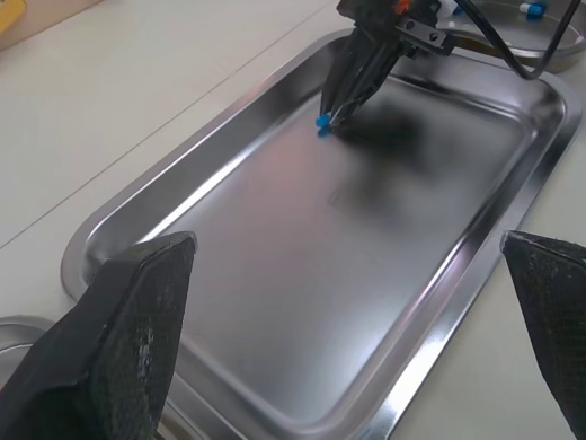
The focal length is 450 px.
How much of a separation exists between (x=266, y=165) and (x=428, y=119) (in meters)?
0.123

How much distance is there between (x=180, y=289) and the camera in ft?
0.307

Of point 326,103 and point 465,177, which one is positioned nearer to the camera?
point 465,177

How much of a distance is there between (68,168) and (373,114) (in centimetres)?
23.7

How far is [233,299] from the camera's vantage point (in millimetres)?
249

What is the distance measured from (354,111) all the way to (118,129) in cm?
19.3

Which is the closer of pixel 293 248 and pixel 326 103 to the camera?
pixel 293 248

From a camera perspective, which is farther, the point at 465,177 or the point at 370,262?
the point at 465,177

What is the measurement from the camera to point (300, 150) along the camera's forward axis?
1.045 ft

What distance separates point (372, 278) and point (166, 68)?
299 mm

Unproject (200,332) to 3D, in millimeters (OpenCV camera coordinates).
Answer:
(-49, 59, 239)

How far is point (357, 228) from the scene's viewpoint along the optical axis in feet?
0.874

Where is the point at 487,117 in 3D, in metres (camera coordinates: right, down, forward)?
(0.140, -0.073, 0.310)

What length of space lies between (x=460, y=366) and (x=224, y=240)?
150 mm

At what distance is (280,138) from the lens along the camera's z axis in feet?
1.086

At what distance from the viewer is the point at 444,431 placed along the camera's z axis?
190mm

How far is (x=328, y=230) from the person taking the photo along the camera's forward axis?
0.269m

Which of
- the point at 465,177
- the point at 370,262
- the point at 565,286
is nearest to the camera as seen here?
the point at 565,286

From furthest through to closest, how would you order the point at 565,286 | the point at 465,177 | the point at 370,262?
the point at 465,177, the point at 370,262, the point at 565,286

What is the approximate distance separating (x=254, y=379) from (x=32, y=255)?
0.579ft

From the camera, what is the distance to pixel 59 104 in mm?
409

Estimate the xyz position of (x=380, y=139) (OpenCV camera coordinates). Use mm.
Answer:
(63, -57, 314)

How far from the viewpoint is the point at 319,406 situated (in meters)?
0.206
